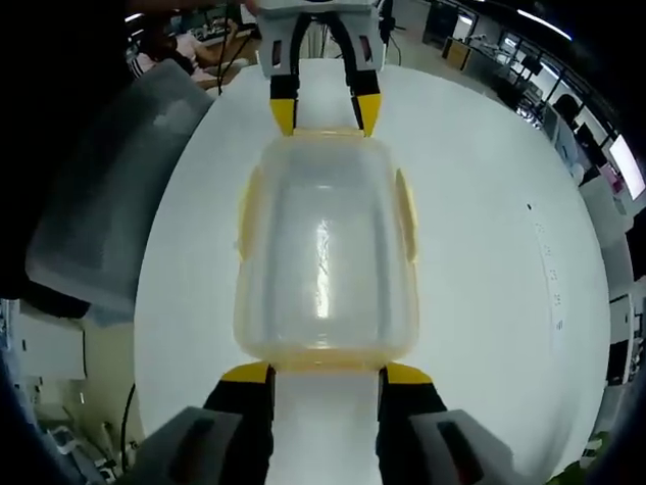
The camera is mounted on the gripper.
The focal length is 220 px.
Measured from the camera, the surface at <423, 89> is 38 centimetres away.
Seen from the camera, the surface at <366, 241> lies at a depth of 19 centimetres.
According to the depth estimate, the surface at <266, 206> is 21 centimetres from the camera.
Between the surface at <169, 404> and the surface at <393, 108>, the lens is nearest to the surface at <169, 404>.
